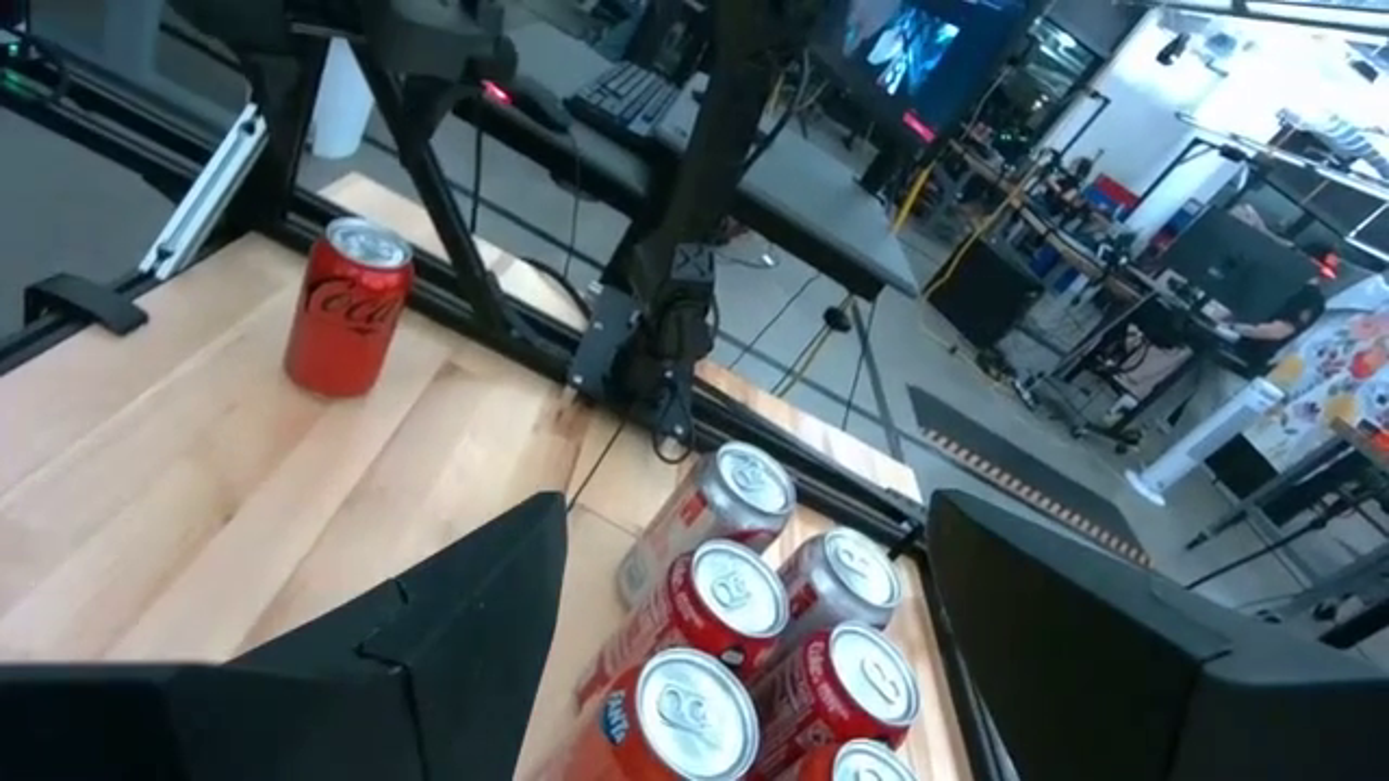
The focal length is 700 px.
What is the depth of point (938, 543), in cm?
10.3
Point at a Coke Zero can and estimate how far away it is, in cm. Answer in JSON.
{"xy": [730, 502], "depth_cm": 38.8}
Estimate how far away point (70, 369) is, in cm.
42.3
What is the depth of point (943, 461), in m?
3.04
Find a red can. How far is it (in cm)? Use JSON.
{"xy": [359, 272], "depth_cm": 45.1}
